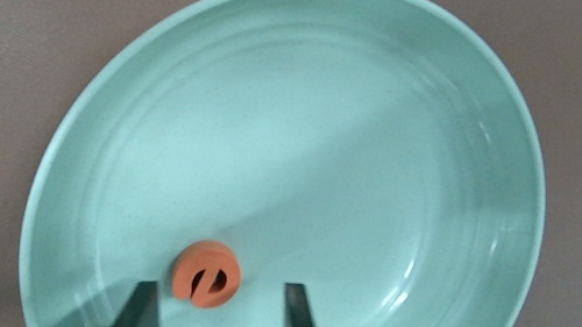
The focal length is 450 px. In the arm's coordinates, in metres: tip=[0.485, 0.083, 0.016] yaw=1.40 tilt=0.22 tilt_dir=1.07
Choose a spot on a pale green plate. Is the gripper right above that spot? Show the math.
Pale green plate: at (321, 125)
Spot straight below the gripper: (219, 296)
Gap right in the image ≈ 0.043 m
Gap up in the image ≈ 0.064 m
Image right, in the arm's axes = (cos(yaw), sin(yaw)) = (cos(1.40), sin(1.40)) = (0.170, 0.985)
Image up, in the arm's axes = (-sin(yaw), cos(yaw)) = (-0.985, 0.170)
Move = gap right * image right + gap up * image up = 0.043 * (0.170, 0.985) + 0.064 * (-0.985, 0.170) = (-0.056, 0.053) m
Target = tip + move = (0.485, 0.083) + (-0.056, 0.053) = (0.429, 0.136) m
Length of the move = sqrt((-0.056)^2 + 0.053^2) = 0.077 m
Lined up (within 0.02 m)? 0.077 >= 0.02, so no
